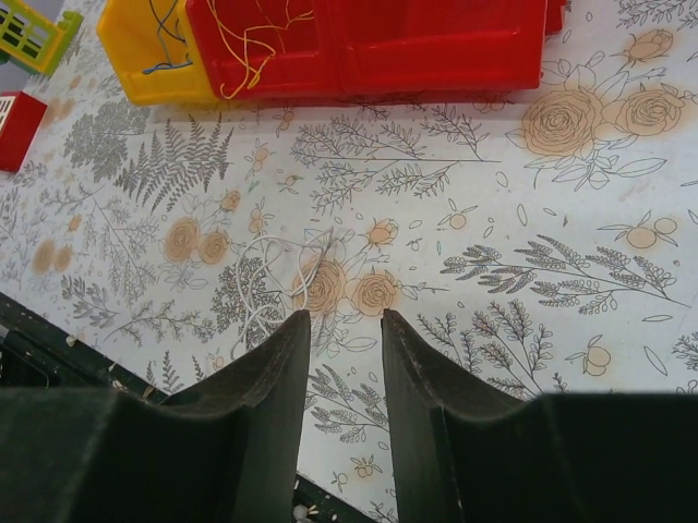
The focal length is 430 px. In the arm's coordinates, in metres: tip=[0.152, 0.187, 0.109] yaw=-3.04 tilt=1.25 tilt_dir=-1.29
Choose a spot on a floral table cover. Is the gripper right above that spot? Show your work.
Floral table cover: at (525, 222)
Spot straight below the gripper: (434, 353)
Error right in the image ≈ 0.054 m
Error up in the image ≈ 0.066 m
Image right, in the arm's axes = (cos(yaw), sin(yaw)) = (cos(-3.04), sin(-3.04)) = (-0.995, -0.101)
Image up, in the arm's axes = (-sin(yaw), cos(yaw)) = (0.101, -0.995)
Move = error right * image right + error up * image up = 0.054 * (-0.995, -0.101) + 0.066 * (0.101, -0.995) = (-0.047, -0.071) m
New position = tip + move = (0.152, 0.187) + (-0.047, -0.071) = (0.105, 0.116) m
Length of the move = sqrt((-0.047)^2 + (-0.071)^2) = 0.085 m
Lined up (within 0.02 m)? 0.085 >= 0.02, so no
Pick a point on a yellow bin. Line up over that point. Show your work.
Yellow bin: at (148, 43)
Spot straight below the gripper: (434, 353)
Error right in the image ≈ -0.241 m
Error up in the image ≈ 0.295 m
Image right, in the arm's axes = (cos(yaw), sin(yaw)) = (cos(-3.04), sin(-3.04)) = (-0.995, -0.101)
Image up, in the arm's axes = (-sin(yaw), cos(yaw)) = (0.101, -0.995)
Move = error right * image right + error up * image up = -0.241 * (-0.995, -0.101) + 0.295 * (0.101, -0.995) = (0.270, -0.269) m
New position = tip + move = (0.152, 0.187) + (0.270, -0.269) = (0.422, -0.082) m
Length of the move = sqrt(0.270^2 + (-0.269)^2) = 0.381 m
Lined up already (within 0.02 m)? 0.381 >= 0.02, so no
